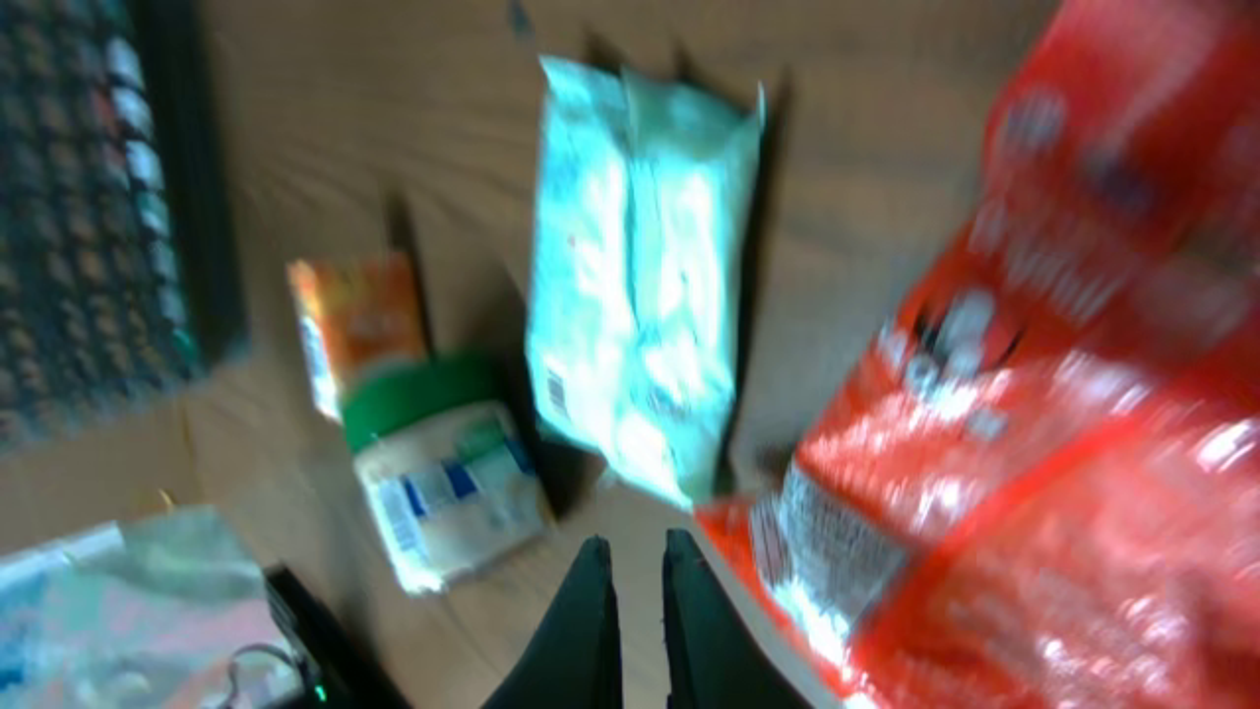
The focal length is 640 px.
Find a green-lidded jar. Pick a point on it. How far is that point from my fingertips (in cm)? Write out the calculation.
Where the fingertips would meet: at (622, 586), depth ≈ 9.5 cm
Green-lidded jar: at (443, 469), depth ≈ 23.8 cm
Ahead = object depth − fingertip depth = 23.8 − 9.5 = 14.3 cm
Right of the fingertips ≈ -6.7 cm
Down from the fingertips ≈ 0.9 cm
Total distance = √(ahead² + right² + down²) = √(14.3² + (-6.7)² + 0.9²) = 15.8 cm
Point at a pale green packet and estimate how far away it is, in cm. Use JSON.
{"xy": [650, 146], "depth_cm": 17.3}
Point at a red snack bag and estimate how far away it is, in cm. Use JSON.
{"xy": [999, 550], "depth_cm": 11.9}
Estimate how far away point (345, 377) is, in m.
0.301
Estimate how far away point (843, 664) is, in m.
0.142
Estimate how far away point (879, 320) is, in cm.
15.9
